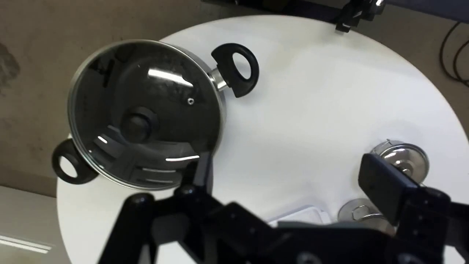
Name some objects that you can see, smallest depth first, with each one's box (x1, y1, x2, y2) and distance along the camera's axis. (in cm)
1. small metal pot: [52, 40, 259, 190]; 37.9 cm
2. small metal pot: [371, 139, 429, 184]; 48.9 cm
3. small metal pot: [337, 198, 395, 236]; 54.2 cm

